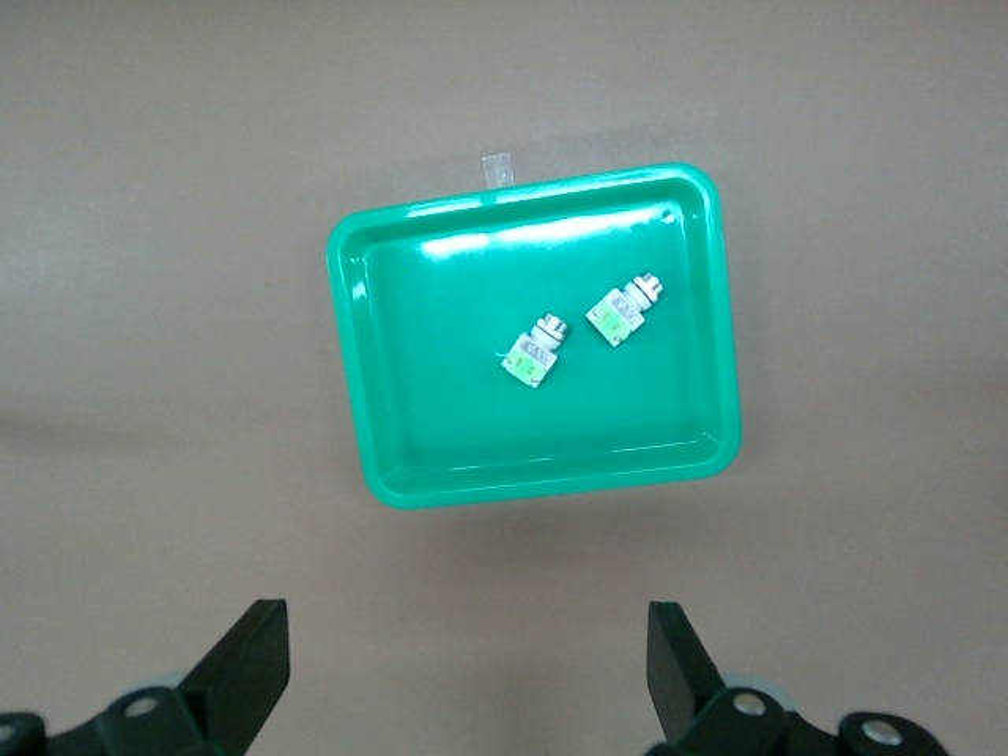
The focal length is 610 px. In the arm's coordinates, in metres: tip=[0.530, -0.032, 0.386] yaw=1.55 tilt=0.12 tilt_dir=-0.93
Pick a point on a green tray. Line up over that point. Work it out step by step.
Green tray: at (474, 284)
Spot straight below the gripper: (539, 383)
Offset right in the image: about -0.056 m
Offset up in the image: about 0.088 m
Image right, in the arm's axes = (cos(yaw), sin(yaw)) = (cos(1.55), sin(1.55)) = (0.021, 1.000)
Image up, in the arm's axes = (-sin(yaw), cos(yaw)) = (-1.000, 0.021)
Move = offset right * image right + offset up * image up = -0.056 * (0.021, 1.000) + 0.088 * (-1.000, 0.021) = (-0.089, -0.054) m
New position = tip + move = (0.530, -0.032) + (-0.089, -0.054) = (0.441, -0.086) m
Distance to move = sqrt((-0.089)^2 + (-0.054)^2) = 0.104 m
Lined up before the move (within 0.02 m)? 0.104 >= 0.02, so no
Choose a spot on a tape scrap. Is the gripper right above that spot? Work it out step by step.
Tape scrap: at (500, 164)
Spot straight below the gripper: (539, 383)
Offset right in the image: about -0.031 m
Offset up in the image: about 0.189 m
Image right, in the arm's axes = (cos(yaw), sin(yaw)) = (cos(1.55), sin(1.55)) = (0.021, 1.000)
Image up, in the arm's axes = (-sin(yaw), cos(yaw)) = (-1.000, 0.021)
Move = offset right * image right + offset up * image up = -0.031 * (0.021, 1.000) + 0.189 * (-1.000, 0.021) = (-0.190, -0.027) m
New position = tip + move = (0.530, -0.032) + (-0.190, -0.027) = (0.340, -0.059) m
Distance to move = sqrt((-0.190)^2 + (-0.027)^2) = 0.192 m
Lined up (within 0.02 m)? 0.192 >= 0.02, so no
